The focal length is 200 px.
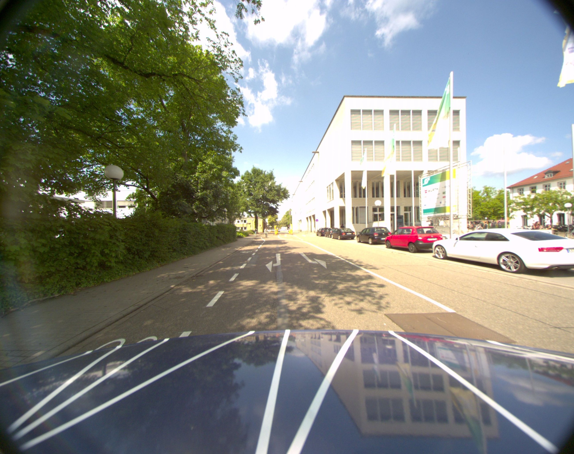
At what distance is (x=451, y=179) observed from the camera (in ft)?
37.0

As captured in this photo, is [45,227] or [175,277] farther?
[175,277]

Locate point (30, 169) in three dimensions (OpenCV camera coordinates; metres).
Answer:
(-5.11, -1.17, 3.99)

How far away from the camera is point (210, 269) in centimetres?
872

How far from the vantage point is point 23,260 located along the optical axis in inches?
162

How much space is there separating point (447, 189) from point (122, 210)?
136 ft

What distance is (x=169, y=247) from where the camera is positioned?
33.4 feet

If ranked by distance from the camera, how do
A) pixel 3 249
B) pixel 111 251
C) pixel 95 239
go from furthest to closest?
pixel 111 251
pixel 95 239
pixel 3 249

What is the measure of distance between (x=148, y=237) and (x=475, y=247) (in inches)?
496

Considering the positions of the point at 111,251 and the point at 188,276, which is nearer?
the point at 111,251

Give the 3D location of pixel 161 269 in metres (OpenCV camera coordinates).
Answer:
(-5.38, 1.70, 8.57)

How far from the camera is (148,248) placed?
7.91 m

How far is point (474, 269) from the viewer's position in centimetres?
753

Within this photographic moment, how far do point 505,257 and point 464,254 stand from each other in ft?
4.72

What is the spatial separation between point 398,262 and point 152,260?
10.8 metres

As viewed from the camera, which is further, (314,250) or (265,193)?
(265,193)

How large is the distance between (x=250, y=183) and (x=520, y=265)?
163 feet

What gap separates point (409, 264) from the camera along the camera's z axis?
8.68 m

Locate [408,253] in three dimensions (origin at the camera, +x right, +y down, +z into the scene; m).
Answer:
(7.09, 1.45, 11.89)

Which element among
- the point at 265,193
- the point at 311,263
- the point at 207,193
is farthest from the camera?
the point at 265,193

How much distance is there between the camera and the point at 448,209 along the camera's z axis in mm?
13599

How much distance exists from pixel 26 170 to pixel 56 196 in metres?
1.62

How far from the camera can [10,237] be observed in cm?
388
